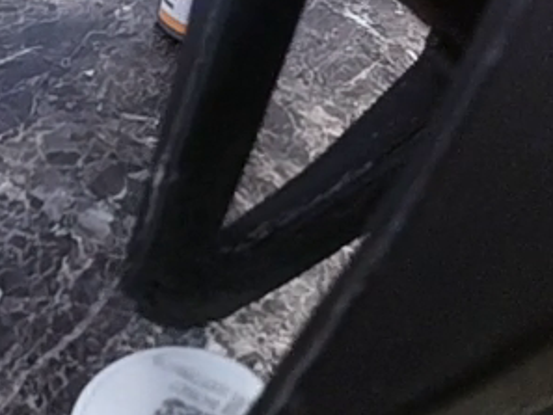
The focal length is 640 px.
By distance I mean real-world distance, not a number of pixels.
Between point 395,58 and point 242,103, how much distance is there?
23.8 centimetres

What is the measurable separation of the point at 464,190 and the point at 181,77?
0.167ft

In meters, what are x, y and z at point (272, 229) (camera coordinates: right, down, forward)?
(-0.001, 0.003, 0.097)

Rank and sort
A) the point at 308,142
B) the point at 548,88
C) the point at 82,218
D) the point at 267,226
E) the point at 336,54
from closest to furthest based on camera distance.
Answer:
the point at 548,88, the point at 267,226, the point at 82,218, the point at 308,142, the point at 336,54

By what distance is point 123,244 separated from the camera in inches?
6.73

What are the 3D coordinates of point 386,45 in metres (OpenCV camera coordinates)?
(0.056, -0.079, 0.311)

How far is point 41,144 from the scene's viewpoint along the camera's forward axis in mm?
192

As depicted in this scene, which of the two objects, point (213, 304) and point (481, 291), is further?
point (213, 304)

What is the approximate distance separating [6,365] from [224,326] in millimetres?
55

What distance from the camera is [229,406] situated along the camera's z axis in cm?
7.5

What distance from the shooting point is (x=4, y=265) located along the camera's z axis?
0.154 meters

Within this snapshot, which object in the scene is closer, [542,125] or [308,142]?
[542,125]

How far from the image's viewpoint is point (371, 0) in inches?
13.79

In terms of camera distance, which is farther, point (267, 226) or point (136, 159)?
point (136, 159)

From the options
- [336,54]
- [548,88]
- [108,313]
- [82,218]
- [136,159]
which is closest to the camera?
[548,88]

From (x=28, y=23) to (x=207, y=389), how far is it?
217mm

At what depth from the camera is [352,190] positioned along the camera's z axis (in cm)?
9.8

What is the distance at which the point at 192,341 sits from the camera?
6.06 inches

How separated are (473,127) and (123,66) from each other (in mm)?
218

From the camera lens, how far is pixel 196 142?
7.9 cm

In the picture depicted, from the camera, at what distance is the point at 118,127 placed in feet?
0.682

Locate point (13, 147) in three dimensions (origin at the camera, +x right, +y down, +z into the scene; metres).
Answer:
(-0.082, -0.018, 0.187)

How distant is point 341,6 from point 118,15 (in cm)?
12.7
